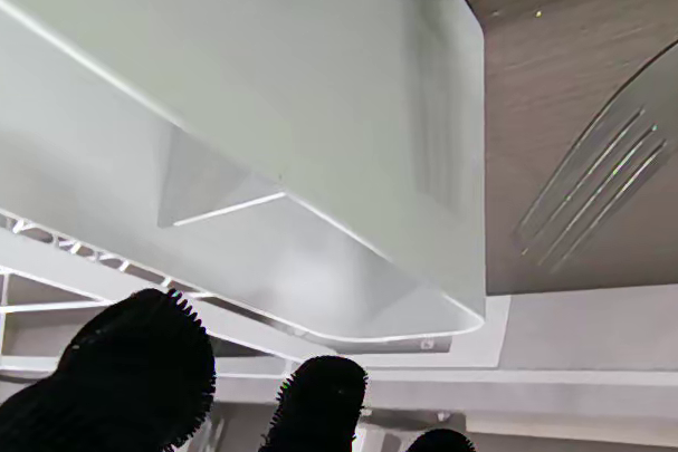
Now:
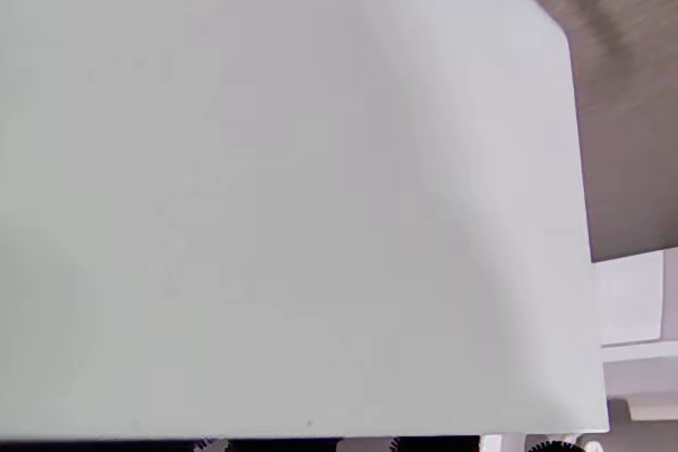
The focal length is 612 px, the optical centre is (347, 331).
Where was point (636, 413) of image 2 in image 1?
[469, 425]
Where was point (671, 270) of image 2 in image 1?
[515, 313]
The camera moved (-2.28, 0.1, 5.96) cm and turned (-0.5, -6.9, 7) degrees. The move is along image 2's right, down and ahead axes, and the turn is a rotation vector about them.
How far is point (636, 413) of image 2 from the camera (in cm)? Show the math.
Same point in image 1: (469, 425)
Lens distortion: small
With the camera's turn undone = (469, 425) rotated by (0.5, 6.9, -7) degrees = (558, 402)
Shift in x = 558 - 636 = -78 px
Pixels from centre = 558 - 347 = 211 px
Depth = (focal length * move right - pixels from centre * move ahead) / shift = (612 * (-2.28) - 211 * 5.96) / (-78) = (-1395.36 - 1257.56) / (-78) = -2652.92 / (-78) = 34.0 cm
